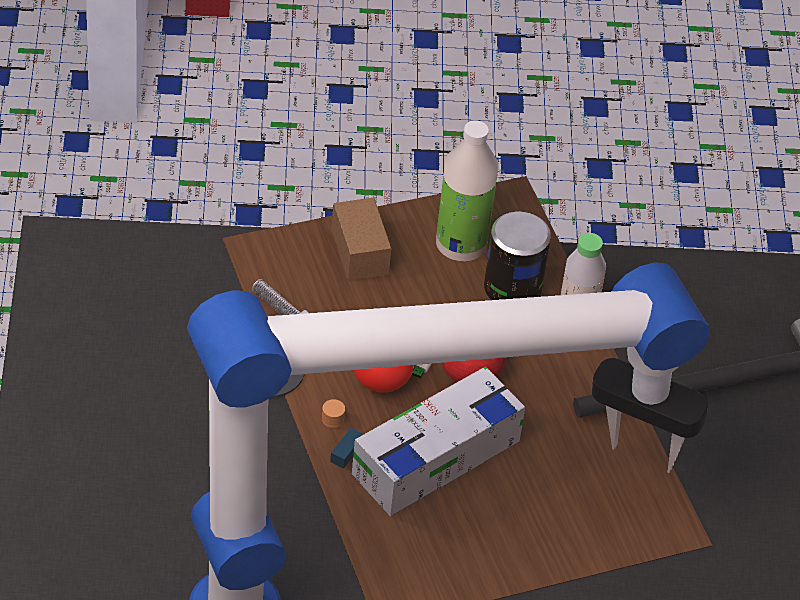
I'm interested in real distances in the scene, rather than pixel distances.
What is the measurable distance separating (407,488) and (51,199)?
5.553ft

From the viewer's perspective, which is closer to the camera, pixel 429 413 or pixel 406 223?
pixel 429 413

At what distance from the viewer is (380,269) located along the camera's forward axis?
340.7 cm

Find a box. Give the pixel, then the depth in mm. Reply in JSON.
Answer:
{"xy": [361, 238], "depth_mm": 3388}

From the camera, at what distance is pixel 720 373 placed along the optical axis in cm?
331.7

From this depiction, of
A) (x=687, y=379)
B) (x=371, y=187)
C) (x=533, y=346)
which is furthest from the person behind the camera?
(x=371, y=187)

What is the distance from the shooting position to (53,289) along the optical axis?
3.366 meters

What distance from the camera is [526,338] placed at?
2810 mm

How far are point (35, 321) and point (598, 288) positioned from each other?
0.701 meters

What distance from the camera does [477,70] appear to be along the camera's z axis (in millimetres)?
4962

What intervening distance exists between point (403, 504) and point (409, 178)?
5.456ft

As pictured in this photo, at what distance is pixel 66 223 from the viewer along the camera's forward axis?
344.1 centimetres

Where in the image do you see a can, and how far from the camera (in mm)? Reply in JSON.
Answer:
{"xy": [517, 256], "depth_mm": 3316}

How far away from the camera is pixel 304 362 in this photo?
269.6cm

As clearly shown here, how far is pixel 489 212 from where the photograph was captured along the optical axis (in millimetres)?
3396

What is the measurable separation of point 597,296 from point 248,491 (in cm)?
42.7

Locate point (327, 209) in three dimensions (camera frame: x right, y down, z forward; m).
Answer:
(-0.127, -0.159, 4.705)

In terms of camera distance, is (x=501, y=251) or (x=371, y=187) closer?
(x=501, y=251)

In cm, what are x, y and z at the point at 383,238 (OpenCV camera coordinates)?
(-2.1, -7.8, 339.0)
